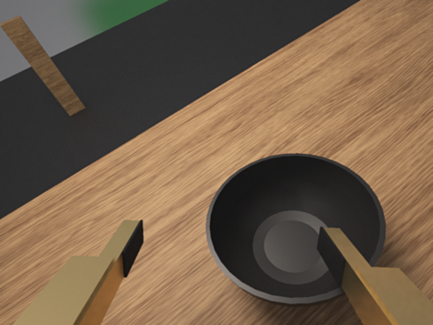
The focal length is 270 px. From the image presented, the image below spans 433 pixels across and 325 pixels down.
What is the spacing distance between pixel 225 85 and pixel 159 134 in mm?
136

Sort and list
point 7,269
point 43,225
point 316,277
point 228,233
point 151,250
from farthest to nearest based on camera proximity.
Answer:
point 43,225 > point 7,269 > point 151,250 > point 228,233 > point 316,277

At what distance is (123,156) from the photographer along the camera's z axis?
1.242ft

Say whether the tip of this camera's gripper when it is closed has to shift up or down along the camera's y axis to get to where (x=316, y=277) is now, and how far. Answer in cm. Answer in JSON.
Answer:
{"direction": "down", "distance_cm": 3.8}

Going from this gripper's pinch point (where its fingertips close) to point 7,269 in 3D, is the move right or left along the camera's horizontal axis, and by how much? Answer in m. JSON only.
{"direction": "left", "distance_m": 0.231}

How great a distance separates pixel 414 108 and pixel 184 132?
10.62 inches

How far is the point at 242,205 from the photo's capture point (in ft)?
0.777

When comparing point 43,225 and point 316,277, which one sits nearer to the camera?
point 316,277

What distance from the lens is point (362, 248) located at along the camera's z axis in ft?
0.601

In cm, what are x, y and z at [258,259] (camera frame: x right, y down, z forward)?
(3.3, 7.7, 21.8)

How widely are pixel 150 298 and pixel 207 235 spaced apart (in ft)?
0.269

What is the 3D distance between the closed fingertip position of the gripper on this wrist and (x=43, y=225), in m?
0.263

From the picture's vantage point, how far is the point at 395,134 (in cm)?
27.5

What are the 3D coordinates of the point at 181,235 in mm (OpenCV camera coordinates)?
(-34, 69, 259)

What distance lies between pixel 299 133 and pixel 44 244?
30.8 cm

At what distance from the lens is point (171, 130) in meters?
0.390

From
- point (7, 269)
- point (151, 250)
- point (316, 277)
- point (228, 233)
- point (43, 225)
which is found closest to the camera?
point (316, 277)

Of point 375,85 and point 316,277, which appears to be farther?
point 375,85

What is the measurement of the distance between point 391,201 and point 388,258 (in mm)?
52

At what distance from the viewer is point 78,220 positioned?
0.312m

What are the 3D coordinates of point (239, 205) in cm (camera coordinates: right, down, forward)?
(1.9, 3.7, 23.5)

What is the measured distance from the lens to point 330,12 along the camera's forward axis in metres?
2.272

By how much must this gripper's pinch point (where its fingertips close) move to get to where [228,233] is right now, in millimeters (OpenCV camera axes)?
(1, 12, 51)

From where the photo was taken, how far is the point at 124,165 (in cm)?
36.3

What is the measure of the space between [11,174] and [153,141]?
1.948m

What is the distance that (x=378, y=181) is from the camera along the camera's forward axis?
242 millimetres
